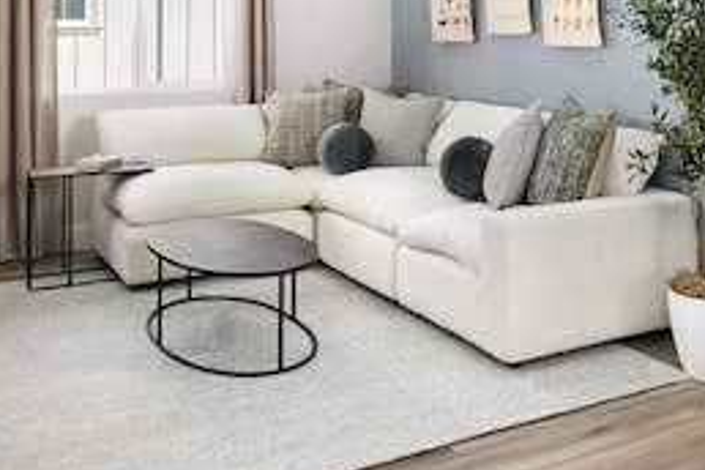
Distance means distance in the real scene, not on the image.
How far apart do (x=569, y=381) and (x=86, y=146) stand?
11.9 ft

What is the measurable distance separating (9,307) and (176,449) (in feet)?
6.75

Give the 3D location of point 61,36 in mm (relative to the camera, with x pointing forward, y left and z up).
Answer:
(6367, 1725, 1219)

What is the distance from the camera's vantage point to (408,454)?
320cm

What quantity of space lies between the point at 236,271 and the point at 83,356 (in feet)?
2.71

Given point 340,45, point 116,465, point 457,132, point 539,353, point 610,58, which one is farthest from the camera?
point 340,45

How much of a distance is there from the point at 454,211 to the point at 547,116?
821 mm

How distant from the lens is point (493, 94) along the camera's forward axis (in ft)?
18.8

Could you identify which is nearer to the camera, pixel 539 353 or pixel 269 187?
pixel 539 353

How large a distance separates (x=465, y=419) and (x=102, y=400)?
1279 millimetres

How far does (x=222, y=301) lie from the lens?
197 inches

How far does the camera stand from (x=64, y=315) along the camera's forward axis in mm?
4897

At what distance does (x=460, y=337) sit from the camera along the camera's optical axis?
4.23 metres

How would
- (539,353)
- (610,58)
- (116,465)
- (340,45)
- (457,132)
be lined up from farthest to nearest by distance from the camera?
(340,45) > (457,132) > (610,58) > (539,353) > (116,465)

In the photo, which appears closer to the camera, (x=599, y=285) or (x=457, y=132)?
(x=599, y=285)

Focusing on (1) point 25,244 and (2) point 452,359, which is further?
(1) point 25,244

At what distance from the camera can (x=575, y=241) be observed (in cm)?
389

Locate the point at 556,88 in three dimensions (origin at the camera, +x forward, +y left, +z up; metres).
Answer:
(5.10, -1.07, 0.76)

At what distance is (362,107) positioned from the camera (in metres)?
6.16

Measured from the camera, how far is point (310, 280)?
537 centimetres

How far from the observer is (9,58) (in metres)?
5.91

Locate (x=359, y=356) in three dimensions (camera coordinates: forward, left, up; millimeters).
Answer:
(4110, -44, -477)

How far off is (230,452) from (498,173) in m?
1.72
